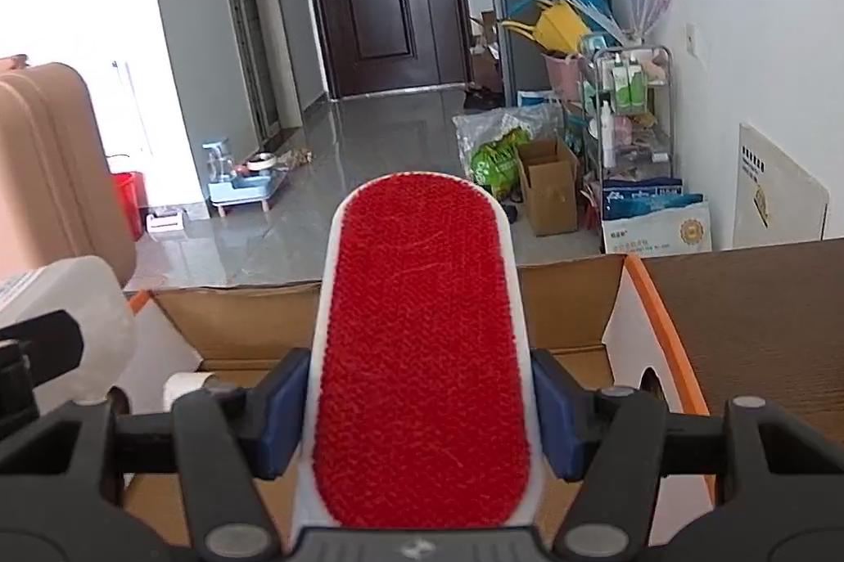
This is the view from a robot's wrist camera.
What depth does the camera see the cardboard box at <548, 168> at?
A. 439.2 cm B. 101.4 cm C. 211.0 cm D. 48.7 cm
C.
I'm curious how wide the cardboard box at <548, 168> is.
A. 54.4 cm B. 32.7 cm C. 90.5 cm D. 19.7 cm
D.
